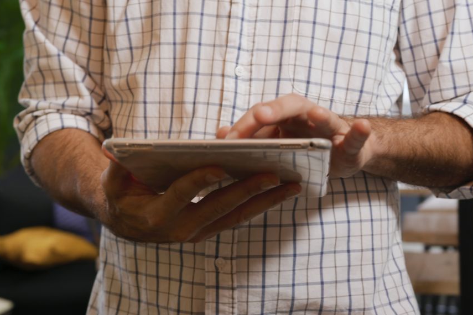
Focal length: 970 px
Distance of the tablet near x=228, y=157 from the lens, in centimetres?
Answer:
90.3 cm
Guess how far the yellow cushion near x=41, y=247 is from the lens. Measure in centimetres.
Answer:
352.2 cm
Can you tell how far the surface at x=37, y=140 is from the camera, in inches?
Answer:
50.0 in
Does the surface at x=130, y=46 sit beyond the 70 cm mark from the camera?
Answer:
yes
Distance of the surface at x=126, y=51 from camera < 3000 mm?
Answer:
yes
